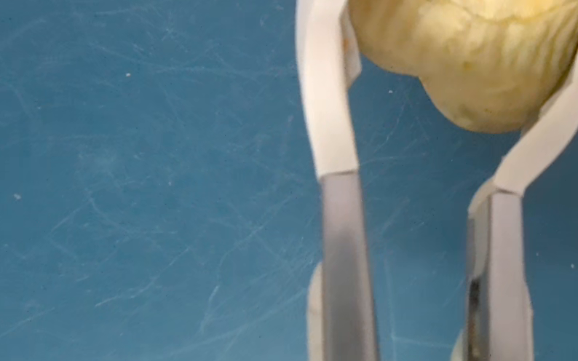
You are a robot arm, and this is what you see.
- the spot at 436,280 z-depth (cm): 16.2
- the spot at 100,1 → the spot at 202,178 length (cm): 7.4
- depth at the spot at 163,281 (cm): 19.3
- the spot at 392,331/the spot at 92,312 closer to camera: spot at 392,331
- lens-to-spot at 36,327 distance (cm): 20.8
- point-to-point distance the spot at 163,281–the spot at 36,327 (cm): 4.9
